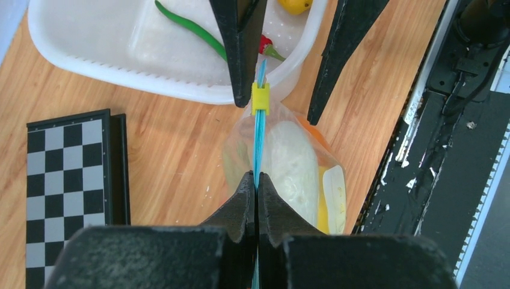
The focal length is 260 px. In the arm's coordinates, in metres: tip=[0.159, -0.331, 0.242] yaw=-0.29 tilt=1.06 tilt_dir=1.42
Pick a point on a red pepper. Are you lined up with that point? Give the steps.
Red pepper: at (266, 49)
Going straight down, the gripper lands at: (293, 183)
Offset right in the picture ~ -0.037 m
Offset up in the picture ~ 0.194 m
Picture right, in the arm's axes = (cos(yaw), sin(yaw)) = (cos(-0.29), sin(-0.29)) = (0.958, -0.286)
Picture up, in the arm's axes = (-sin(yaw), cos(yaw)) = (0.286, 0.958)
Move = offset right * picture right + offset up * picture up = -0.037 * (0.958, -0.286) + 0.194 * (0.286, 0.958) = (0.020, 0.196) m
Target = tip + move = (0.159, -0.331) + (0.020, 0.196) = (0.179, -0.135) m
Length of the move = sqrt(0.020**2 + 0.196**2) = 0.197 m
Lined up (within 0.02 m)? 0.197 >= 0.02, so no
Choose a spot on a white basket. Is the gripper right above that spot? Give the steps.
White basket: at (110, 40)
Going straight down, the gripper lands at: (293, 183)
Offset right in the picture ~ -0.276 m
Offset up in the picture ~ 0.215 m
Picture right, in the arm's axes = (cos(yaw), sin(yaw)) = (cos(-0.29), sin(-0.29)) = (0.958, -0.286)
Picture up, in the arm's axes = (-sin(yaw), cos(yaw)) = (0.286, 0.958)
Move = offset right * picture right + offset up * picture up = -0.276 * (0.958, -0.286) + 0.215 * (0.286, 0.958) = (-0.203, 0.285) m
Target = tip + move = (0.159, -0.331) + (-0.203, 0.285) = (-0.044, -0.046) m
Length of the move = sqrt((-0.203)**2 + 0.285**2) = 0.350 m
Lined up (within 0.02 m)? 0.350 >= 0.02, so no
